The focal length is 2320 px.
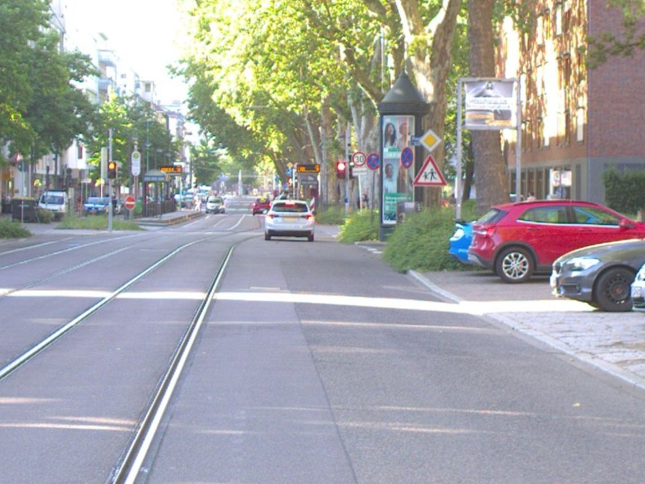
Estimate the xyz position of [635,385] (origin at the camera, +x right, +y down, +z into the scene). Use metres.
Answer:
(2.71, 1.24, 20.25)

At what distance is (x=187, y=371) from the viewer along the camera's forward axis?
66.4 feet

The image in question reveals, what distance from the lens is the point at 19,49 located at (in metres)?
75.8

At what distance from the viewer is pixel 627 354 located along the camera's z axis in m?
23.4

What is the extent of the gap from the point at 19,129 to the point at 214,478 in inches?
2647

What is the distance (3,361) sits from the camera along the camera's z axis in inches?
817

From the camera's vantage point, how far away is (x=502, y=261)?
42585 millimetres

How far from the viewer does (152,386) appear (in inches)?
731

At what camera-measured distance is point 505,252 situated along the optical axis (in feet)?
139

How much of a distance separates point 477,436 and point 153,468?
278 cm

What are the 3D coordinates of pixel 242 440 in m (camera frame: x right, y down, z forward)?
(-0.51, 1.25, 14.75)

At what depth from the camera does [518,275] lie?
42.3 m

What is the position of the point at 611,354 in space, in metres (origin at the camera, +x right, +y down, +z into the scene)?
(2.94, 1.14, 23.75)

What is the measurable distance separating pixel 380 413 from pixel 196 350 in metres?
6.72

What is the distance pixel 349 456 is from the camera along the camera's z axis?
1372cm
